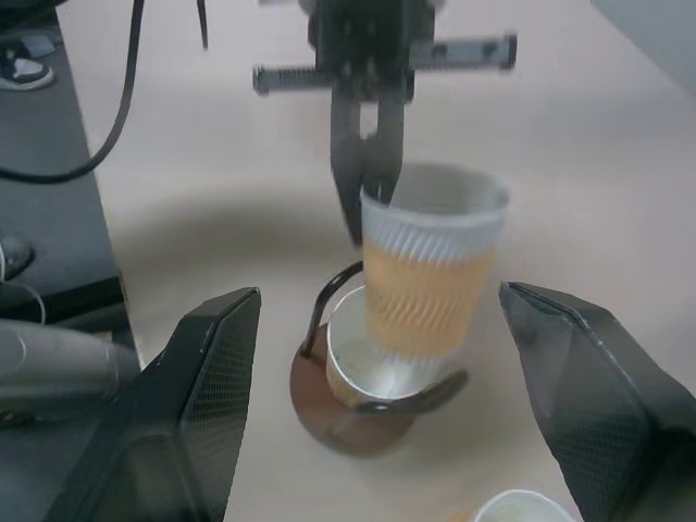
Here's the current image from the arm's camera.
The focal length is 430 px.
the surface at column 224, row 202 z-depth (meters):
0.40
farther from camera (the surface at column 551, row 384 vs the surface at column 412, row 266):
surface at column 412, row 266
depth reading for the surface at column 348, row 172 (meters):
0.19
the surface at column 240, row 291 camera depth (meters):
0.10
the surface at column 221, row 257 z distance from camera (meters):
0.37
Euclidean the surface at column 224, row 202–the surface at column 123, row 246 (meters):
0.09
